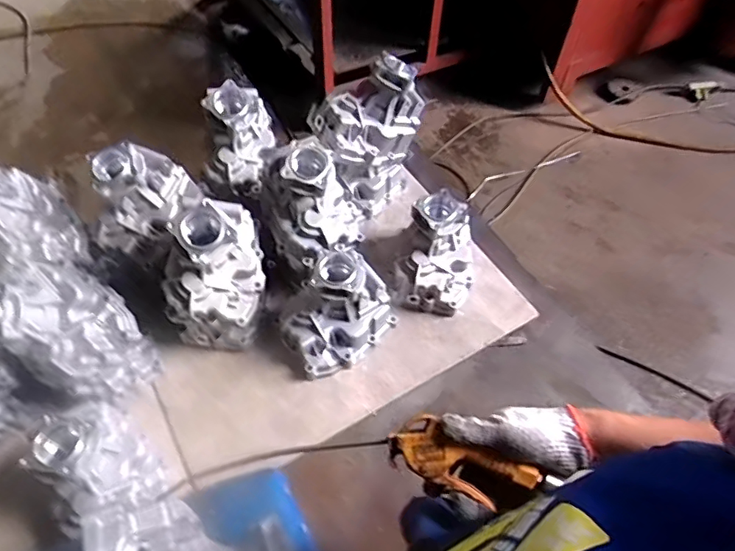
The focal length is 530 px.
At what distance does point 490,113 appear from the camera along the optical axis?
234.4cm

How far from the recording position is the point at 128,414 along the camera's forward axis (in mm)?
1043

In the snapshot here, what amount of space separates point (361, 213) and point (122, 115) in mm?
1457

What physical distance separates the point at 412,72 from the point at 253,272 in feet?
1.86

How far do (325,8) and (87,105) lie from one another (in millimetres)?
1128

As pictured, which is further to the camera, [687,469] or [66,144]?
[66,144]

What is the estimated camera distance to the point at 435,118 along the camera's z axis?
7.272ft

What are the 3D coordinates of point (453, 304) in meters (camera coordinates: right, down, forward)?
(0.193, 0.066, 1.190)

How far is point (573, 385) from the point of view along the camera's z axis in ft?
3.65

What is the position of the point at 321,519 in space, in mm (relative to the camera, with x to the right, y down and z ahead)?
(-82, 433, 936)

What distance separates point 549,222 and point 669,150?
844 millimetres

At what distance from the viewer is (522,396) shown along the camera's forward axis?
3.653 feet

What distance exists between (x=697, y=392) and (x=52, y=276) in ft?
5.70

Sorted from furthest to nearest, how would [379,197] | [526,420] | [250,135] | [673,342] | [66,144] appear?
[66,144]
[673,342]
[379,197]
[250,135]
[526,420]

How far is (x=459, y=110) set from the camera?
2.28m

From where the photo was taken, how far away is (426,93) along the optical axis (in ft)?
7.80

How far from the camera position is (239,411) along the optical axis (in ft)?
3.44

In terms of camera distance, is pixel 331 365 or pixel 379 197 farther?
pixel 379 197

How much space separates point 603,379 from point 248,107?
0.96 metres

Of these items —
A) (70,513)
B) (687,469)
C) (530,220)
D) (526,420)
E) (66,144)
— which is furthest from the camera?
(66,144)

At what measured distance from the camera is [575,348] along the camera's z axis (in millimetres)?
1177

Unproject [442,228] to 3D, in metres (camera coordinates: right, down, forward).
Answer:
(0.157, -0.098, 1.109)

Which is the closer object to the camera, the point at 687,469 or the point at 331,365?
the point at 687,469
